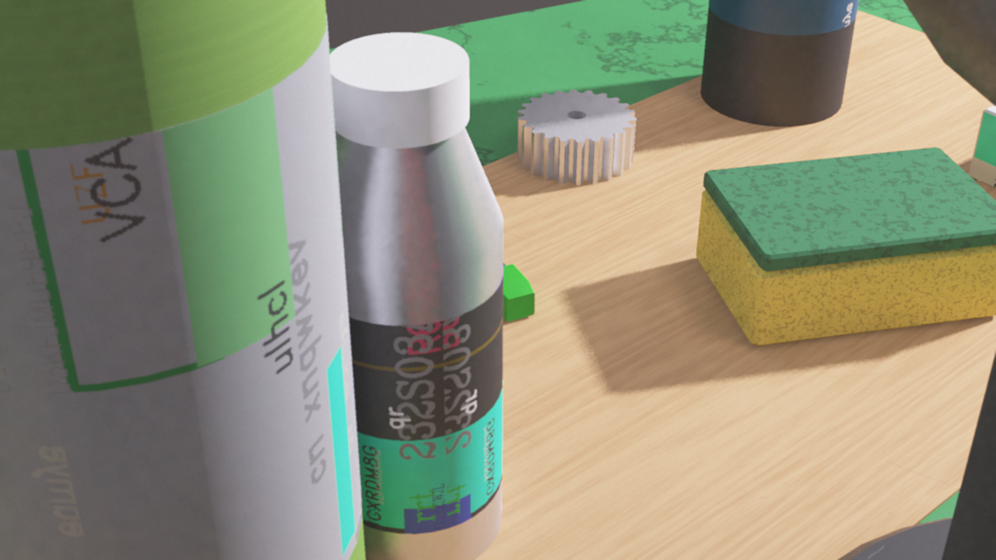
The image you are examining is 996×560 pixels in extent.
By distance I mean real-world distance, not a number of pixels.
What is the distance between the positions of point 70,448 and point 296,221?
0.054m

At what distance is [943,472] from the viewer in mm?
367

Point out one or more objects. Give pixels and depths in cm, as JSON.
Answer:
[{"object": "gear", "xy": [576, 137], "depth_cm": 49.5}]

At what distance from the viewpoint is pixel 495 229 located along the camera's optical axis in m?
0.296

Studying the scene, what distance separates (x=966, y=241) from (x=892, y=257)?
0.024 meters

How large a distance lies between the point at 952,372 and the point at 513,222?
16.0 centimetres

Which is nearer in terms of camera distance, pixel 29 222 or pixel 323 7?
pixel 29 222

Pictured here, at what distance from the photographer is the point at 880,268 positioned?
407mm

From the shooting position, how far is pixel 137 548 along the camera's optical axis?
23.8cm

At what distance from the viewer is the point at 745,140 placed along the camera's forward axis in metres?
0.533

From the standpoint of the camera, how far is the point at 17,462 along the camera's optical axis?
0.227 meters

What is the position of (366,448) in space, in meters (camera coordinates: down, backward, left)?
(0.040, -0.313, 0.031)

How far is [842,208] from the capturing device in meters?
0.419

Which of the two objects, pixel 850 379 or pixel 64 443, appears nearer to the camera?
pixel 64 443

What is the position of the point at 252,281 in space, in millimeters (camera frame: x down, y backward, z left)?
(0, -223, 41)

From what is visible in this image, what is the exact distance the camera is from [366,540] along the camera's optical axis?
331mm

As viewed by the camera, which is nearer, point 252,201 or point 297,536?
point 252,201

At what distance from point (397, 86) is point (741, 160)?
0.275 m
